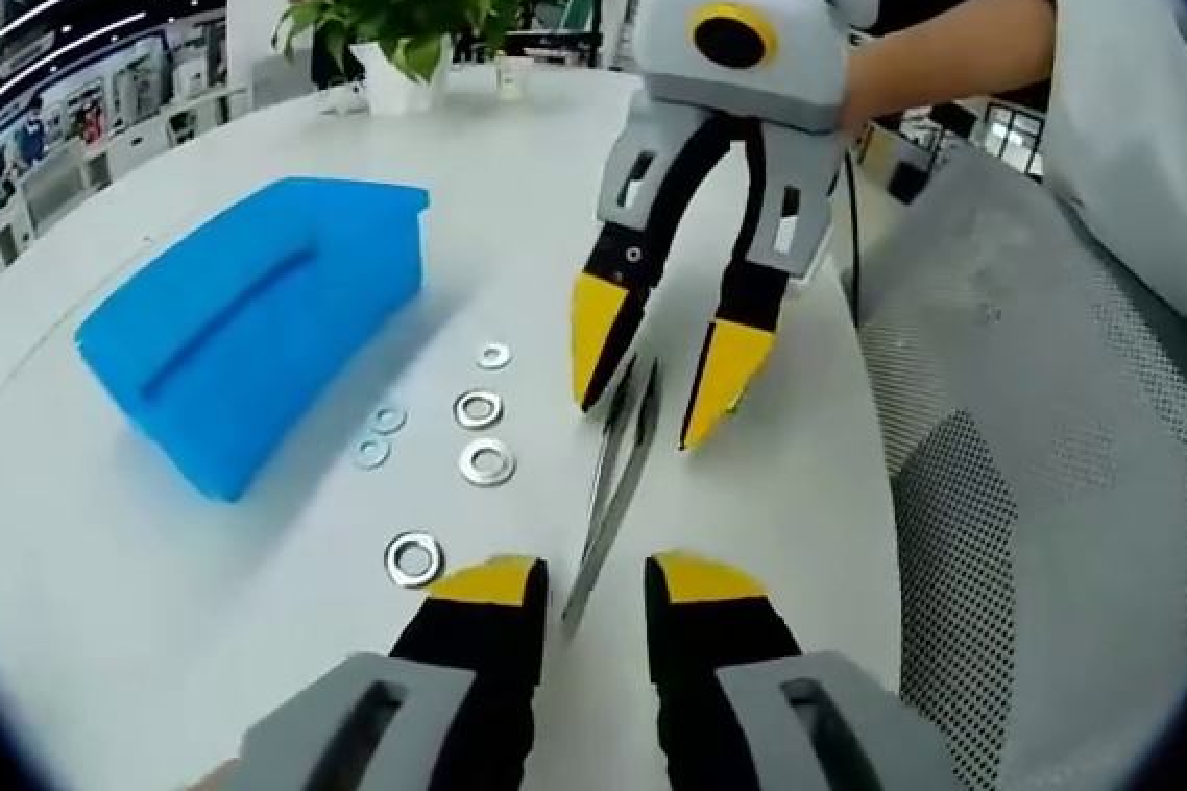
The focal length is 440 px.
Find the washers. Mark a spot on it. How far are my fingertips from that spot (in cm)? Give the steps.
Where the fingertips would meet: pixel (603, 565), depth ≈ 11.6 cm
Washers: pixel (485, 462), depth ≈ 15.1 cm
Ahead = object depth − fingertip depth = 15.1 − 11.6 = 3.5 cm
Right of the fingertips ≈ -4.1 cm
Down from the fingertips ≈ -2.2 cm
Distance = √(ahead² + right² + down²) = √(3.5² + (-4.1)² + (-2.2)²) = 5.8 cm
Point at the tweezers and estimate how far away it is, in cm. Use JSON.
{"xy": [614, 485], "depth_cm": 15.0}
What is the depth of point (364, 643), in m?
0.095
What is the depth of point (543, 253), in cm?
26.6
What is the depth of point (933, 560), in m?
0.149
